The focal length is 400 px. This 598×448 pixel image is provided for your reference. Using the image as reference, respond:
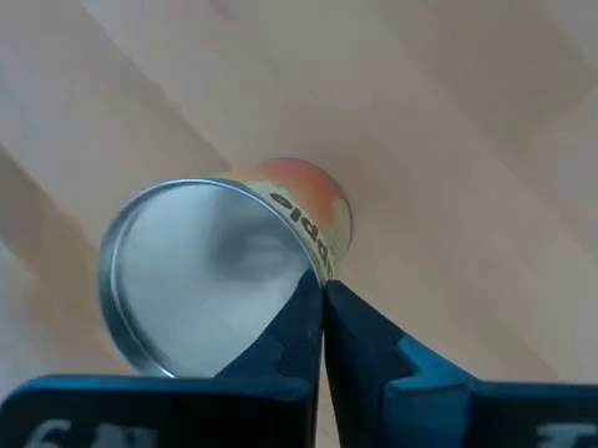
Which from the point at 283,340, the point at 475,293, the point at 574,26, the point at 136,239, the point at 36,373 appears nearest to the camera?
the point at 283,340

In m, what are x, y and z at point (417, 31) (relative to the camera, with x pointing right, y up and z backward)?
(0.050, 0.082, -0.173)

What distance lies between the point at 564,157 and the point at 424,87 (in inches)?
2.59

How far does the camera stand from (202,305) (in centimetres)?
13.3

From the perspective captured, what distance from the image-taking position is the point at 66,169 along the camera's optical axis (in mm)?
221

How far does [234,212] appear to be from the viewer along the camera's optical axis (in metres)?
0.129

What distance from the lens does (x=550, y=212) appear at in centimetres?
18.0

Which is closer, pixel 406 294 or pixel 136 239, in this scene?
pixel 136 239

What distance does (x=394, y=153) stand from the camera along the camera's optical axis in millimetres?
186

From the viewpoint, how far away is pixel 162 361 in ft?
0.429

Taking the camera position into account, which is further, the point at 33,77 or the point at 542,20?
the point at 33,77

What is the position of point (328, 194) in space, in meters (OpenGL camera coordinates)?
(0.012, 0.012, -0.171)

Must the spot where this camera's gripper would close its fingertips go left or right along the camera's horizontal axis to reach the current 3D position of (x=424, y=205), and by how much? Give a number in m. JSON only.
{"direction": "right", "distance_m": 0.052}

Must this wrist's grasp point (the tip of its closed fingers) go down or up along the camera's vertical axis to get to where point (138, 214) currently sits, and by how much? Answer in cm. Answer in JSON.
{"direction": "up", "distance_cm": 2.3}

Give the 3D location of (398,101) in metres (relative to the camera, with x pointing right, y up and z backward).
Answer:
(0.044, 0.054, -0.181)

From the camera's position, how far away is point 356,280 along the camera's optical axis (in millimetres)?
204

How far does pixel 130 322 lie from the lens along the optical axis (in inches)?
5.09

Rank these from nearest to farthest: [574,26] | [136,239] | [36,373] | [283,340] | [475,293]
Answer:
[283,340], [136,239], [574,26], [475,293], [36,373]

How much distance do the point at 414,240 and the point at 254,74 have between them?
0.109 metres

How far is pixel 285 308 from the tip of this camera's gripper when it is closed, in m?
0.026

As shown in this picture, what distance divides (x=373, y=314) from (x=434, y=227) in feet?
0.389

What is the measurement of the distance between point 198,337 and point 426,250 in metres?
0.115

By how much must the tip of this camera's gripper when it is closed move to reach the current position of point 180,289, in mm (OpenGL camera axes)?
(-45, -1, -22)

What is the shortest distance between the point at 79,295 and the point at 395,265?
0.187 metres

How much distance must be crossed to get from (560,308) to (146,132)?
0.218 metres

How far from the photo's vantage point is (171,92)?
0.655 ft

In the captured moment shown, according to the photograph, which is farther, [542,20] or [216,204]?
[542,20]
